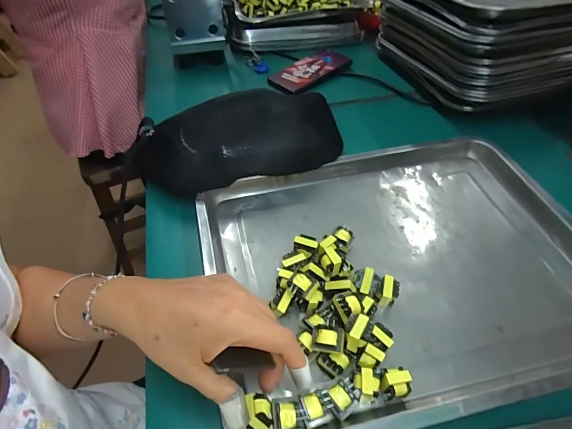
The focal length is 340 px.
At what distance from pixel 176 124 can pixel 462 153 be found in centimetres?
37.5

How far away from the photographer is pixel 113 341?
560mm

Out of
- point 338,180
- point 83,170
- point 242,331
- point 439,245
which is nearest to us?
point 242,331

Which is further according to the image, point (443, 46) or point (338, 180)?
point (443, 46)

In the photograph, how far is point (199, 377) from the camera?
0.227m

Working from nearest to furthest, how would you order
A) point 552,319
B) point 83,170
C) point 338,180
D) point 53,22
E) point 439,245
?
point 552,319 → point 439,245 → point 338,180 → point 53,22 → point 83,170

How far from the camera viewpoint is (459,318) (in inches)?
12.99

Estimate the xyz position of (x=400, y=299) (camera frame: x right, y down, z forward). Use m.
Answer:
(0.109, 0.082, 0.337)

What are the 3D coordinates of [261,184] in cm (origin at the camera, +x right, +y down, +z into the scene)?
(-3.2, -3.7, 41.7)

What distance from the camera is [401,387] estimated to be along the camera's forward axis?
0.266 m

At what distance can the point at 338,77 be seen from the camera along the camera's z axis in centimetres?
63.1

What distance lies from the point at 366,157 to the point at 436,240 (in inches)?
5.19

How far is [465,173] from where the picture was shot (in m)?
0.459

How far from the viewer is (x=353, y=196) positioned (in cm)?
42.3

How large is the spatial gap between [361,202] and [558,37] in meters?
0.355

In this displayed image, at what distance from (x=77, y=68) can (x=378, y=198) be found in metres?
0.671

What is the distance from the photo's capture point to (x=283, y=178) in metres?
0.418

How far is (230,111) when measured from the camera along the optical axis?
0.421 m

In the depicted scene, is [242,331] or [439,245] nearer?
[242,331]

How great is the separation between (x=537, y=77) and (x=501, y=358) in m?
0.405

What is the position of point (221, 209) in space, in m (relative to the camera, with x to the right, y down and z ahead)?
(-0.079, -0.006, 0.401)

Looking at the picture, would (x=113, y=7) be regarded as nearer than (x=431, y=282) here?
No

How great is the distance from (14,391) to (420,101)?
2.081 feet
